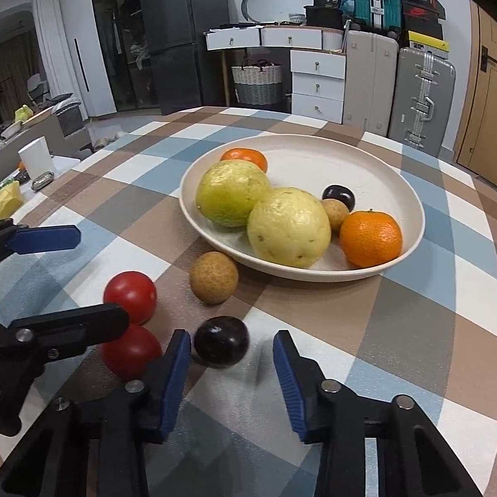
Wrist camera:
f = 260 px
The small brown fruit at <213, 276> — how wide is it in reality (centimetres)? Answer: It measures about 2.8 cm.
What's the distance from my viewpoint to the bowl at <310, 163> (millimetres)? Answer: Looks like 236 mm.
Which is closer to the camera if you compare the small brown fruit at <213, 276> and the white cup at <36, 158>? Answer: The small brown fruit, by the look of it.
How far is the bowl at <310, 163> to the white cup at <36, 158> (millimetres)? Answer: About 686 mm.
